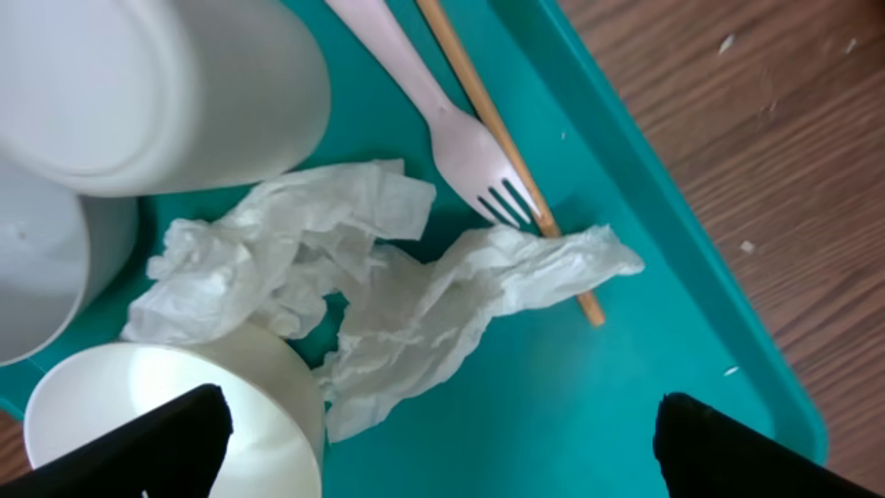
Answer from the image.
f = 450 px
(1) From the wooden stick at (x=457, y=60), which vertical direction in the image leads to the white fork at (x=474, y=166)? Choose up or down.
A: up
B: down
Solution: B
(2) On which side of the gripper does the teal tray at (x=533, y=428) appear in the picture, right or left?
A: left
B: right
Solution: B
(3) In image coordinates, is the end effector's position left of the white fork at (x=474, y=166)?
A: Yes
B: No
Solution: A
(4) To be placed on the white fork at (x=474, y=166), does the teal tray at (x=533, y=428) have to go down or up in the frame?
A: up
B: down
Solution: A
